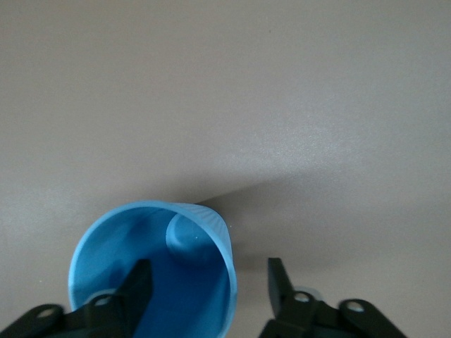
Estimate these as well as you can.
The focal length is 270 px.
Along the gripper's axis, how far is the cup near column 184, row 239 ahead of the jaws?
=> Moving straight along its axis, the tool tip reaches the level of the cup near column 184, row 239 after 2.8 inches.
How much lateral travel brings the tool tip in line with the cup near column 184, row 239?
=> Measured left/right from the fingertips, the cup near column 184, row 239 sits 1.0 inches left.
